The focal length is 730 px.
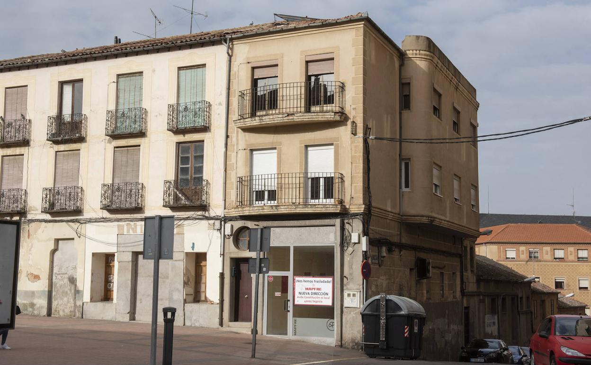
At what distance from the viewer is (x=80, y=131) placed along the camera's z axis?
26734mm

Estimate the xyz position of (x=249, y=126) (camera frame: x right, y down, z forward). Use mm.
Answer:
(-1492, -1814, 23641)

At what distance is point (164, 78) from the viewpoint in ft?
84.3

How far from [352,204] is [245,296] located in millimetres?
4946

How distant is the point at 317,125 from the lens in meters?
23.1

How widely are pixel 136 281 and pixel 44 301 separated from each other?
3.72 meters

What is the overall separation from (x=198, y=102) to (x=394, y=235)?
8055mm

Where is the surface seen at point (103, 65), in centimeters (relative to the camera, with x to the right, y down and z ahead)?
(-704, -430, 2683)

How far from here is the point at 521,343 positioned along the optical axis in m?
45.4

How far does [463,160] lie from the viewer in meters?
31.0

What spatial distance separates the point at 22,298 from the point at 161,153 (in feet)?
25.2

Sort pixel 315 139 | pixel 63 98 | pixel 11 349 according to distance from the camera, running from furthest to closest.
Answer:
1. pixel 63 98
2. pixel 315 139
3. pixel 11 349

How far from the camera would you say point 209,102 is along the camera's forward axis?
24.8 meters

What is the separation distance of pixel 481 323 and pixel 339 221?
56.5ft

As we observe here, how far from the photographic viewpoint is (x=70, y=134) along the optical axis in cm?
2681

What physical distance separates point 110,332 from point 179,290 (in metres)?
3.92

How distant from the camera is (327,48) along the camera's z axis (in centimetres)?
2328

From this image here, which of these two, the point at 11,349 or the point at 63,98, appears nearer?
the point at 11,349

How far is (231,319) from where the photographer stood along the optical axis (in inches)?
936

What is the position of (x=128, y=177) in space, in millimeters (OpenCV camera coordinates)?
(-5916, -176, 25922)

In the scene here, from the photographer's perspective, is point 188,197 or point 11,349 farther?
point 188,197

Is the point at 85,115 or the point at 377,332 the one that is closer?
the point at 377,332

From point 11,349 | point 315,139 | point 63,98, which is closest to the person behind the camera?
point 11,349
